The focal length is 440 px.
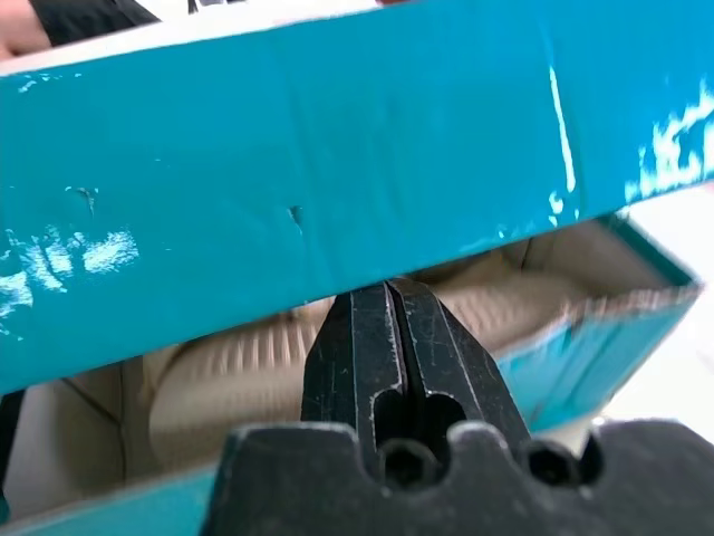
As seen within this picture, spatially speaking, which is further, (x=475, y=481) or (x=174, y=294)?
(x=174, y=294)

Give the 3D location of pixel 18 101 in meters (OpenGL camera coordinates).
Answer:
(-0.059, 0.029, -0.077)

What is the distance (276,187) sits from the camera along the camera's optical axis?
0.083 meters

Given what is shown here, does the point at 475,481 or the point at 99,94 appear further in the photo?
the point at 99,94

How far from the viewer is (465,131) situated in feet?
0.291

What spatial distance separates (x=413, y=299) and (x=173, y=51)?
0.210 feet

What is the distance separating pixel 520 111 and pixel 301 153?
0.150 ft

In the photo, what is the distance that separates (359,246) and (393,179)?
15 mm

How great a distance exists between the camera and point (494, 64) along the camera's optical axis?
0.291 ft

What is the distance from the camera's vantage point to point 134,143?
0.260 feet

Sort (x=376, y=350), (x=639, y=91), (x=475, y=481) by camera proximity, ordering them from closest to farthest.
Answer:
(x=475, y=481) → (x=376, y=350) → (x=639, y=91)

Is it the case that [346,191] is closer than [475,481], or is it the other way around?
[475,481]

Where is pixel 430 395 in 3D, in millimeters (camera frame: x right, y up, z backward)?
(11, -18, -61)

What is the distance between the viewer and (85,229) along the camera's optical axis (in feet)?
0.262

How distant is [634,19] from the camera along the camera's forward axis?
92 millimetres

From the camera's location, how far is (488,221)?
0.297ft

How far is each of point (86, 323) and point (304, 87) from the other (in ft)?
0.195

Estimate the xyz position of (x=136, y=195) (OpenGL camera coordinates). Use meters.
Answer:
(-0.040, 0.013, -0.080)

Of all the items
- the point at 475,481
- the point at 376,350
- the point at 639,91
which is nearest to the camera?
the point at 475,481

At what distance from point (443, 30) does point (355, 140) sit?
0.028 meters

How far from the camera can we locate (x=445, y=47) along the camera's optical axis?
8.6 cm

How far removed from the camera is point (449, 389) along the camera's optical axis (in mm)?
62
